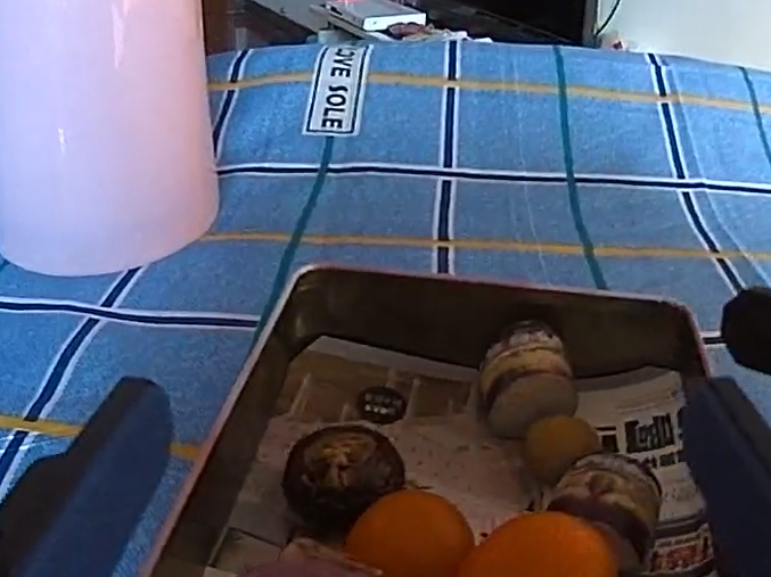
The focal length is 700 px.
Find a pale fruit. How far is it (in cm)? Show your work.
Position in the image: (525, 378)
Edges: (477, 401), (567, 358)
Apparent size = sqrt((567 - 477)^2 + (401 - 358)^2) = 100 px
True size: about 3.5 cm
Depth = focal length * true size / apparent size = 700 * 3.5 / 100 = 24.5 cm
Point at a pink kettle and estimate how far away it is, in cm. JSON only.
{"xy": [89, 47], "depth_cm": 28.9}
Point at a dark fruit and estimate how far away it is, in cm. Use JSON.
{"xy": [343, 475], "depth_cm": 19.4}
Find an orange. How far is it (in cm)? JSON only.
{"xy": [408, 552], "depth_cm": 16.6}
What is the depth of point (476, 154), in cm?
45.1
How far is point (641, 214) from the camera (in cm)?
41.3
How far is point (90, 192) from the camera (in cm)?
31.4
